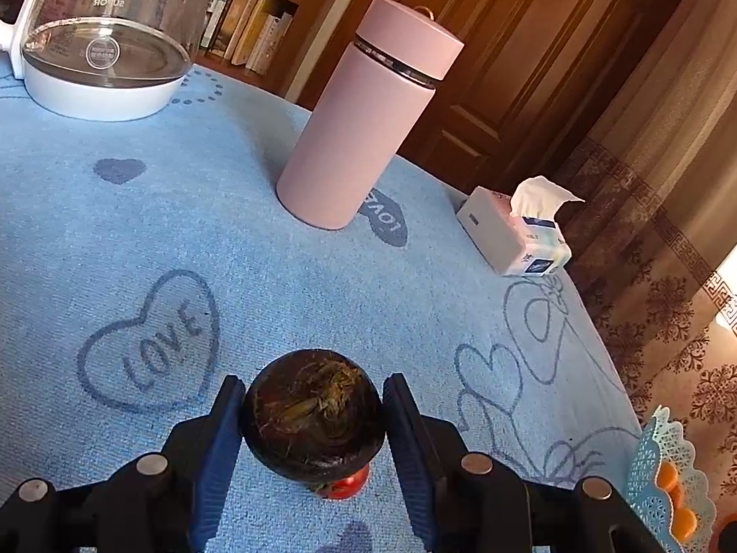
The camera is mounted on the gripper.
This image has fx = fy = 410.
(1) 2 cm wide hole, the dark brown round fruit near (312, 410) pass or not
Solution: Nope.
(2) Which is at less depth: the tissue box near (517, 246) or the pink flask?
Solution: The pink flask.
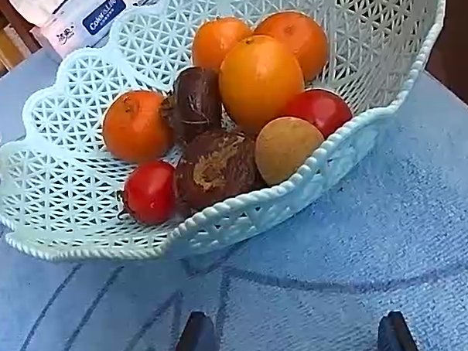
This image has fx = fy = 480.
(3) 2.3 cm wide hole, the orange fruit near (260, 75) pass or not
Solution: Nope.
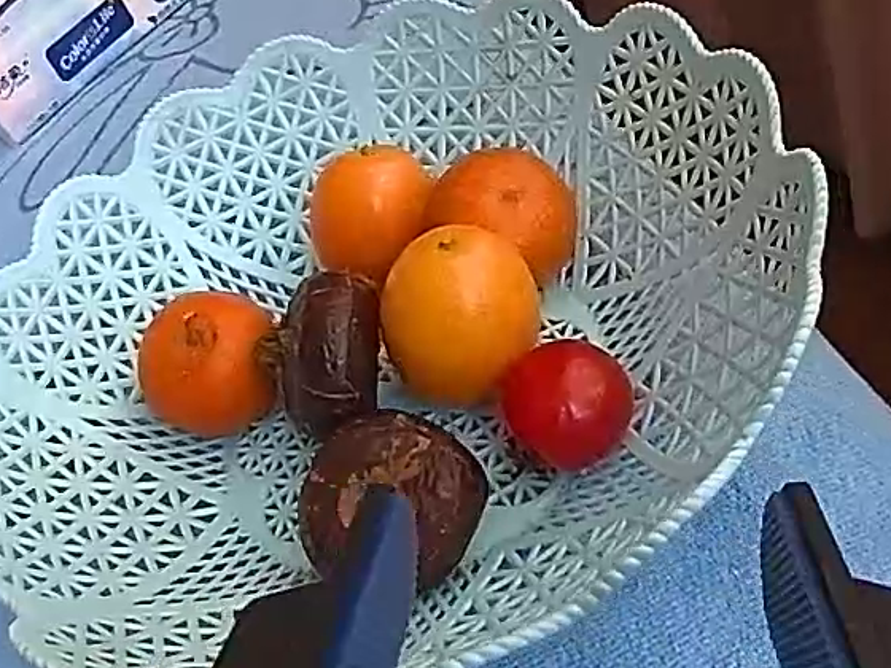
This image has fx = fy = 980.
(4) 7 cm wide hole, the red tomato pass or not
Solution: Yep.
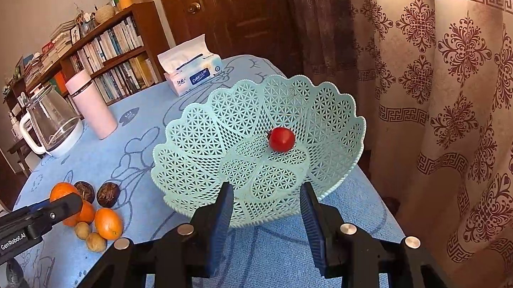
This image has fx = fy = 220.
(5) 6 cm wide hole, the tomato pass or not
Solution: Yep.
